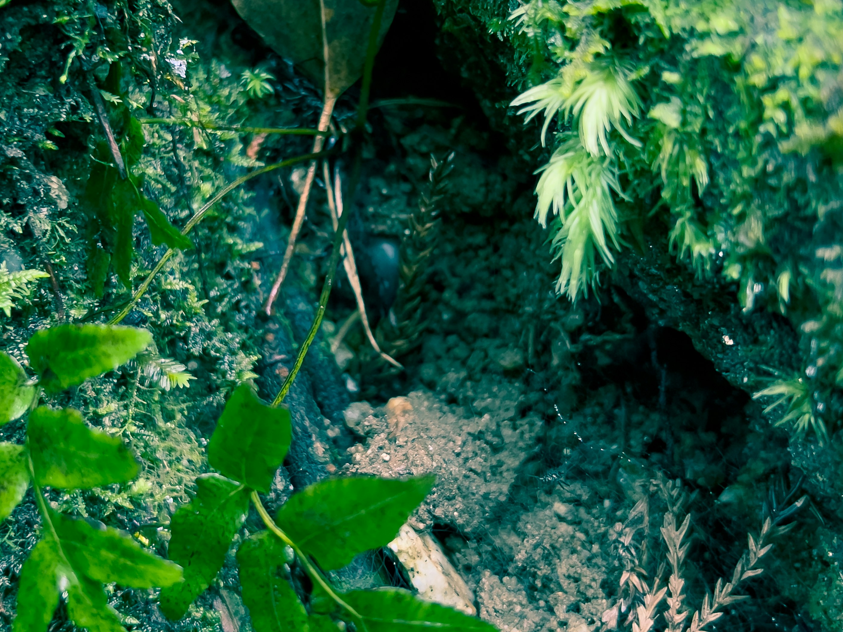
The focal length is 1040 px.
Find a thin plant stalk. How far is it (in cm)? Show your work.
Position in the image: (345, 204)
Opposite edges: (280, 404), (382, 1)
Span in the image = √((382 − 280)² + (404 − 1)²) = 416 px
Real span ≈ 6.2 cm
Depth = focal length × real span ÷ span in the image = 1040 × 6.2 ÷ 416 = 15.5 cm
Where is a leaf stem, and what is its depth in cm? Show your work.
Position in the image: (199, 219)
Opposite edges: (109, 322), (308, 155)
Span in the image = √((308 − 109)² + (322 − 155)²) = 260 px
Real span ≈ 3.7 cm
Depth = focal length × real span ÷ span in the image = 1040 × 3.7 ÷ 260 = 14.8 cm
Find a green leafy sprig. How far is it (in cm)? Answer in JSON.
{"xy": [316, 555], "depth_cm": 11.8}
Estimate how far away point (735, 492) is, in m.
0.145
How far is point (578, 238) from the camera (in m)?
0.123
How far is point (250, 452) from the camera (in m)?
0.117
